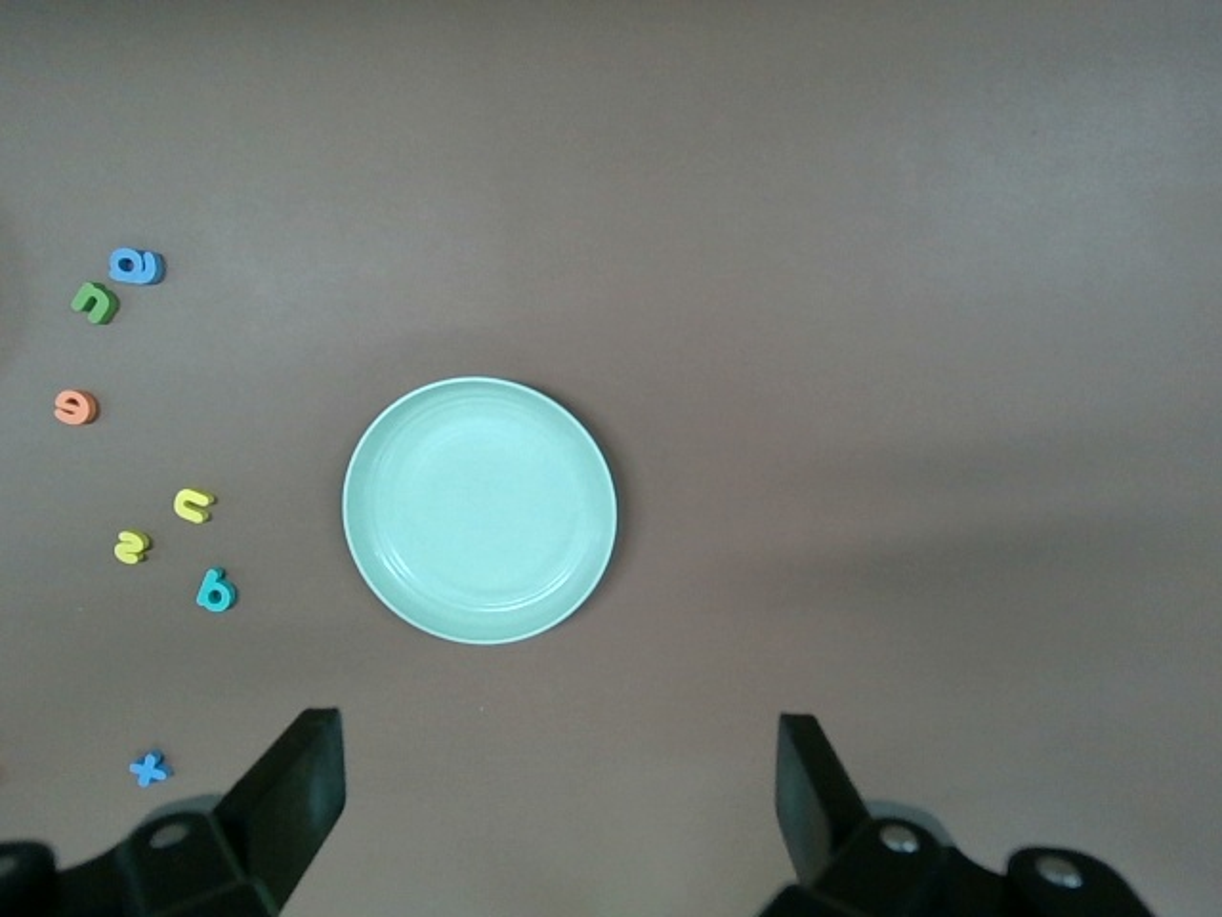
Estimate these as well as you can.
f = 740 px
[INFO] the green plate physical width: 0.200 metres
